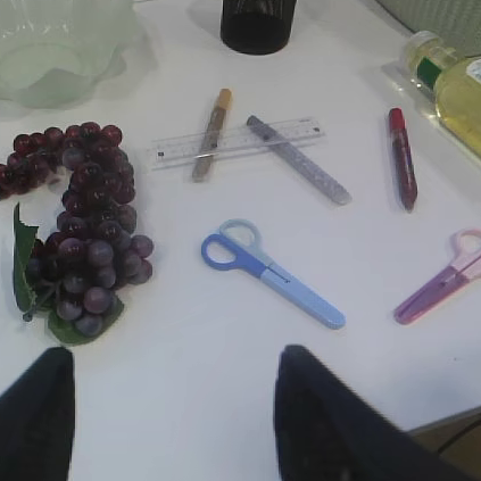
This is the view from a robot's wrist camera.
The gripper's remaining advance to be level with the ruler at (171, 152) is 16 inches.
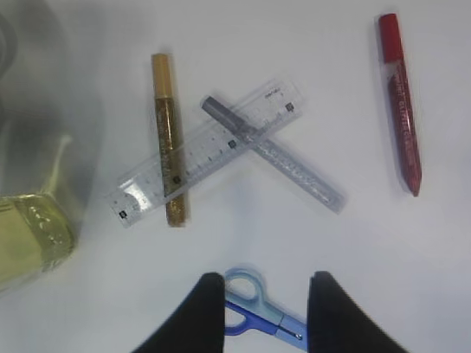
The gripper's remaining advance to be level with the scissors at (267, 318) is 7 inches.
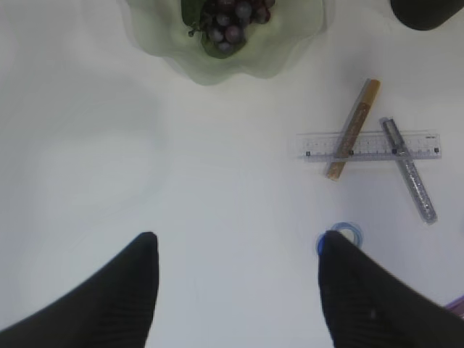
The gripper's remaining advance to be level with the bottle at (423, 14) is 14 inches.
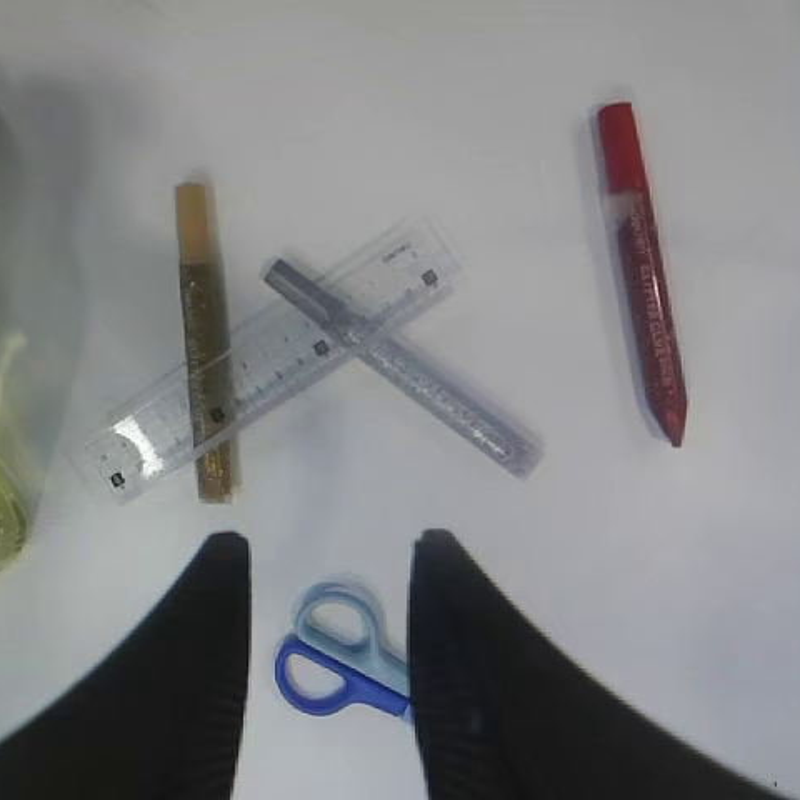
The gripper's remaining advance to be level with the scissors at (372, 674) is 6 inches.
